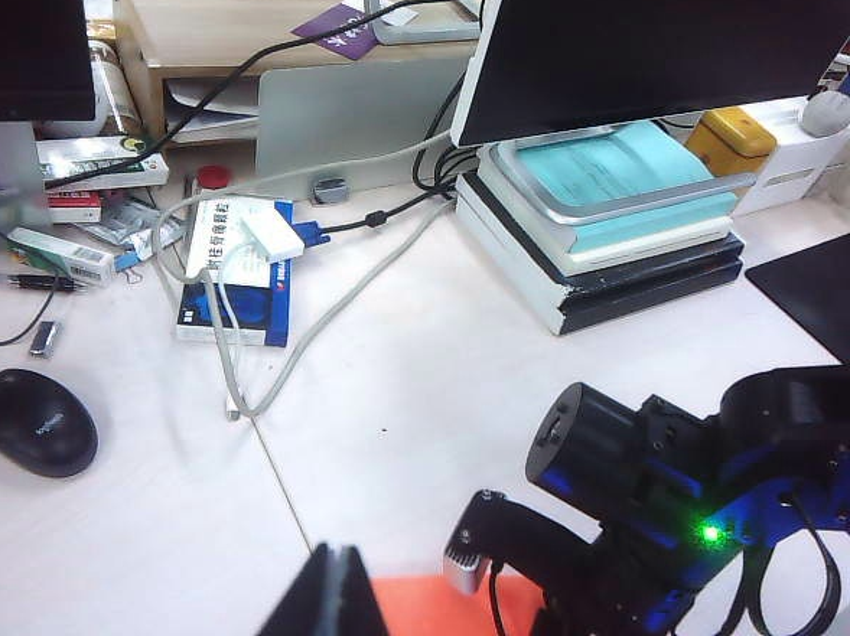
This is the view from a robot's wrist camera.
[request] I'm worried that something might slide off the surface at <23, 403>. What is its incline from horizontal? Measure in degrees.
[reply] 8 degrees
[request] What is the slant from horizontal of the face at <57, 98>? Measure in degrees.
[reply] 78 degrees
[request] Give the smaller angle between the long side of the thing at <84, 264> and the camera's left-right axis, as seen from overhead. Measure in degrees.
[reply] 9 degrees
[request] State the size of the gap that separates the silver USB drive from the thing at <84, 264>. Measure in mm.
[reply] 54 mm
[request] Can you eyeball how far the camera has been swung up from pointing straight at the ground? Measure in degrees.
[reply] 44 degrees
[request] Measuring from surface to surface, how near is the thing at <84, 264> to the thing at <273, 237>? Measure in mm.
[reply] 125 mm
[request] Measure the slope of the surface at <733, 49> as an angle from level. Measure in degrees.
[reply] 89 degrees
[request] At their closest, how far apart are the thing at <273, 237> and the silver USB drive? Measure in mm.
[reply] 185 mm
